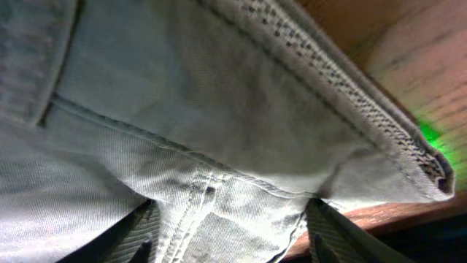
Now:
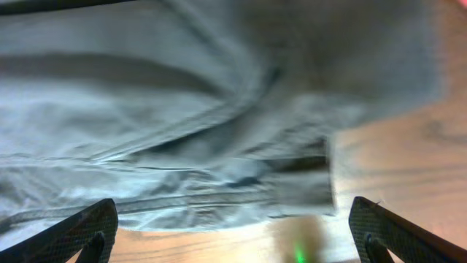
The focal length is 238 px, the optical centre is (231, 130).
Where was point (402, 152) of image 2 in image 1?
out of view
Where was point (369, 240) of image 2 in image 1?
on the gripper
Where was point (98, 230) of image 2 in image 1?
on the gripper
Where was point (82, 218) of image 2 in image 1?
on the gripper
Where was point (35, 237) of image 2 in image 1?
on the gripper
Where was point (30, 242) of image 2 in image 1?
on the gripper
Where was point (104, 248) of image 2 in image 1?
on the gripper
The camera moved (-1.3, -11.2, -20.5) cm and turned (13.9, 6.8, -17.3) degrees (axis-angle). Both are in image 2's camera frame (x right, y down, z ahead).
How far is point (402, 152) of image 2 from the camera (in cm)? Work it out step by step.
Match in image 1: out of view, so can't triangulate
Depth ≈ 19.6 cm
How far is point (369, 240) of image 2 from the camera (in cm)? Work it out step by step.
Match in image 1: it moves with the camera, so can't triangulate
Depth ≈ 8.0 cm
